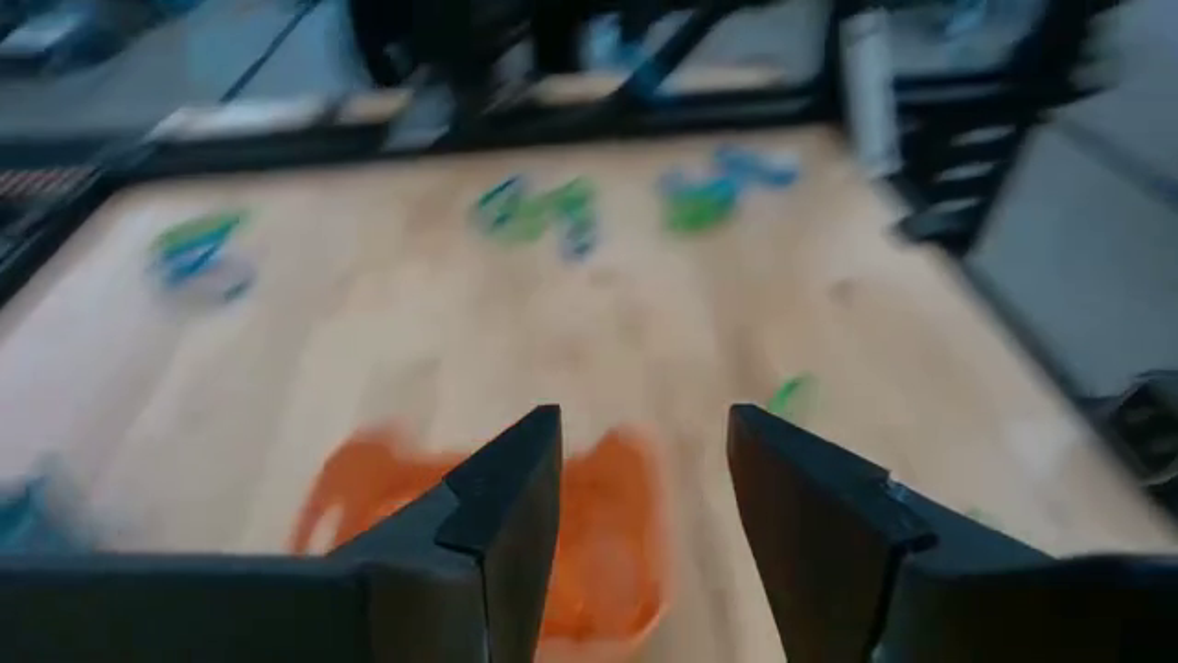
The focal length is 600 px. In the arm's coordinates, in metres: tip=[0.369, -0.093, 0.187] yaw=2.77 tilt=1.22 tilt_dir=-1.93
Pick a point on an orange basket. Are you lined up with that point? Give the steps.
Orange basket: pixel (608, 582)
Spot straight below the gripper: below the picture
Offset right in the picture ≈ -0.011 m
Offset up in the picture ≈ 0.066 m
Picture right, in the arm's axes = (cos(yaw), sin(yaw)) = (cos(2.77), sin(2.77)) = (-0.932, 0.363)
Picture up, in the arm's axes = (-sin(yaw), cos(yaw)) = (-0.363, -0.932)
Move = offset right * picture right + offset up * picture up = -0.011 * (-0.932, 0.363) + 0.066 * (-0.363, -0.932) = (-0.014, -0.066) m
Goal = tip + move = (0.369, -0.093) + (-0.014, -0.066) = (0.355, -0.159) m
Distance to move = sqrt((-0.014)^2 + (-0.066)^2) = 0.067 m
Lined up (within 0.02 m)? 0.067 >= 0.02, so no
